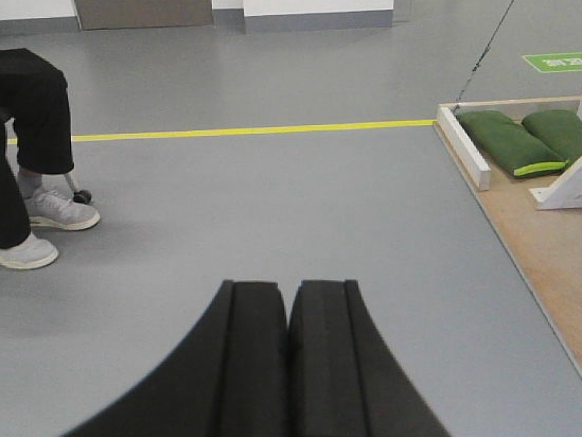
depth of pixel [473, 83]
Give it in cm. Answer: The camera is 252.3 centimeters from pixel [473, 83].
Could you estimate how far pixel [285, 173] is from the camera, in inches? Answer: 74.6 inches, roughly.
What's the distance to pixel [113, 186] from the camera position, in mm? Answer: That's 1876 millimeters.
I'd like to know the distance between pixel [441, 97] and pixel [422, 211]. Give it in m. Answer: The distance is about 0.932 meters.
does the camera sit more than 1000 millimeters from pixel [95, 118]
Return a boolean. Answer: true
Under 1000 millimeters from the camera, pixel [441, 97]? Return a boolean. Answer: false
